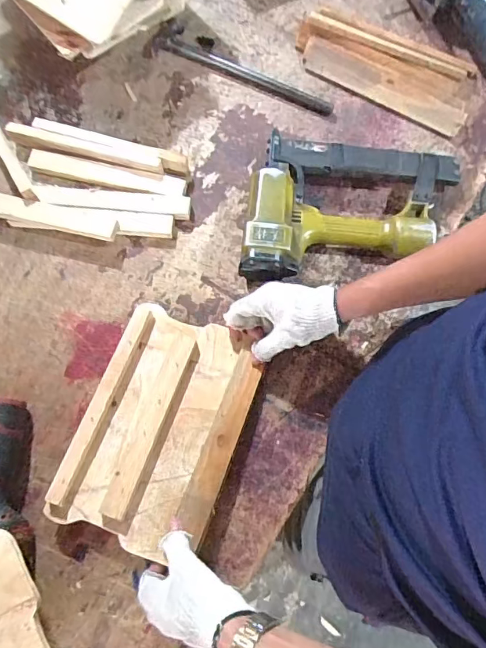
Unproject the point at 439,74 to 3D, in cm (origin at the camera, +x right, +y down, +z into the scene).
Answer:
(29.5, -37.4, 68.5)

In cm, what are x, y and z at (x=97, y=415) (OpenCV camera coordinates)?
(-17.3, 10.9, 54.5)

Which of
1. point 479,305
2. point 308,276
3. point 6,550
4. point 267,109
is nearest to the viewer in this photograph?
point 479,305

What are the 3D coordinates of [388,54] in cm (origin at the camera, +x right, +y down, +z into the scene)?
(21.9, -40.5, 69.1)

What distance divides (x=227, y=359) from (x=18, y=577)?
32.8cm

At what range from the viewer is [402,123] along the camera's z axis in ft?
2.27

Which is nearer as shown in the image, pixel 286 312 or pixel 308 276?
pixel 286 312

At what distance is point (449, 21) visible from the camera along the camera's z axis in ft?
2.28

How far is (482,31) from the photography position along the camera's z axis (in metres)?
0.67

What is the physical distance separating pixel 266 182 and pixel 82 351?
0.33 m

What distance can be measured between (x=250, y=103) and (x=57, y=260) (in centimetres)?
37.5

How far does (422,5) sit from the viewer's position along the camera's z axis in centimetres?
71.2

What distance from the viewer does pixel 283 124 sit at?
70.2cm

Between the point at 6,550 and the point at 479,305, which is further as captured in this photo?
the point at 6,550

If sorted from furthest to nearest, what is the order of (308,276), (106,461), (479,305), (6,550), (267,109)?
1. (267,109)
2. (308,276)
3. (106,461)
4. (6,550)
5. (479,305)

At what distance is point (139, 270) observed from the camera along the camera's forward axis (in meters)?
0.64

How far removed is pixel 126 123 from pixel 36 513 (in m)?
0.56

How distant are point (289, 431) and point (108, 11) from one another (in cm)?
59.8

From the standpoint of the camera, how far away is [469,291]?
1.453 ft

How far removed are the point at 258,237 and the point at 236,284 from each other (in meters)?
0.09

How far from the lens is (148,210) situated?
65.3cm

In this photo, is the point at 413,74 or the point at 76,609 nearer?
the point at 76,609

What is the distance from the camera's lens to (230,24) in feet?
2.49
